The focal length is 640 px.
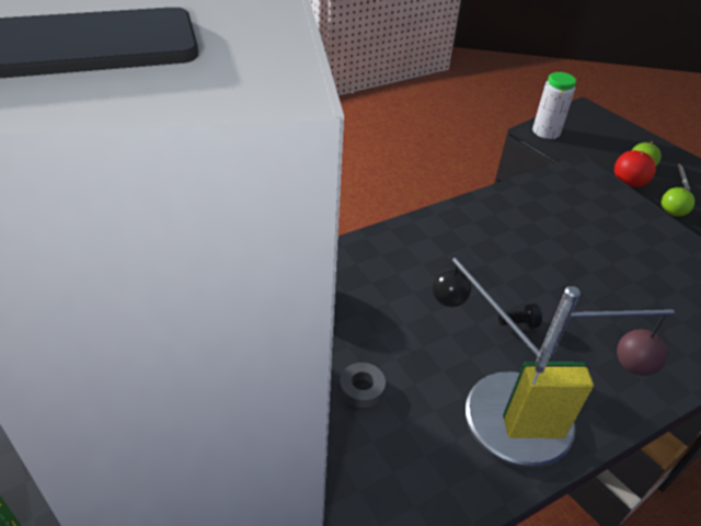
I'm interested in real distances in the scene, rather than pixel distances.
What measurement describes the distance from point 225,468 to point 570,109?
54.89 inches

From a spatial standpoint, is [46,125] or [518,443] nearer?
[46,125]

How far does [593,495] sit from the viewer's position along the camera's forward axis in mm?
1530

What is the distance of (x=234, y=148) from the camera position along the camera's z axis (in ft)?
1.16

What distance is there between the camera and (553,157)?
1.49 metres

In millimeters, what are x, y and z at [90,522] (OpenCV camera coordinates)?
(-252, 251, 617)

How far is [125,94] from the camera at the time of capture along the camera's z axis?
36.0 centimetres

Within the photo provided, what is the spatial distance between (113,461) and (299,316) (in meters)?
0.23

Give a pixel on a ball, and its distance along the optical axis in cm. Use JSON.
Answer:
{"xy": [642, 353], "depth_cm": 76.0}

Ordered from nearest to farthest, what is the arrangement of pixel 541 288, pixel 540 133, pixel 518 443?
pixel 518 443
pixel 541 288
pixel 540 133

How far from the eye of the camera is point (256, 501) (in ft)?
2.11

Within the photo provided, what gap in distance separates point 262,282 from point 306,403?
0.15 m

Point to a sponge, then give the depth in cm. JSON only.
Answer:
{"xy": [547, 400], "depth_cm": 67.5}

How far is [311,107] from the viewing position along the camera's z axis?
361 millimetres

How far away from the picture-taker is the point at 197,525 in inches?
25.92

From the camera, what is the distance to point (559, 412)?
2.271 ft

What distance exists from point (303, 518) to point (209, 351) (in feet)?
1.01

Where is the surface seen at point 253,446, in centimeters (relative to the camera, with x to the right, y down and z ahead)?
(-8.7, 16.5, 57.1)

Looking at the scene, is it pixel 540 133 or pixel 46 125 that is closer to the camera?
pixel 46 125

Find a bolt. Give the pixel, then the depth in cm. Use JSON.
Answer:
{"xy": [525, 317], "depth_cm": 99.7}
